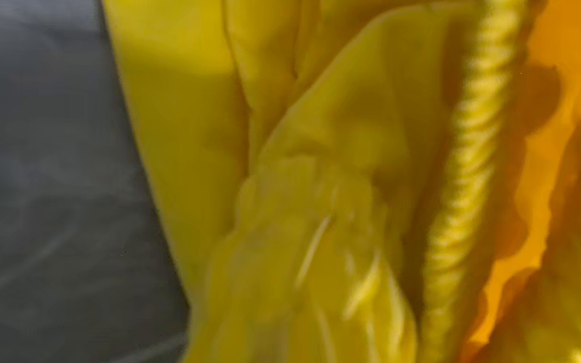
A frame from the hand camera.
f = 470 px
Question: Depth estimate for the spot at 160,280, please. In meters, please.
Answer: It's 0.088 meters away.

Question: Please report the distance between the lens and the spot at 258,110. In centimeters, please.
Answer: It's about 9.1 centimeters away.

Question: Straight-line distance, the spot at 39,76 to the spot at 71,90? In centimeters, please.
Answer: Close to 0.4 centimeters.

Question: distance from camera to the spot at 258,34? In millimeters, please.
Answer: Looks like 90 millimeters.

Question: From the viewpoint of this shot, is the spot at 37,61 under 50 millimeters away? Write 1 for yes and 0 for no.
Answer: 0

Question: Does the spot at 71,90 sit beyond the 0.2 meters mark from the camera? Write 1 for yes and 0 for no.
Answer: 0

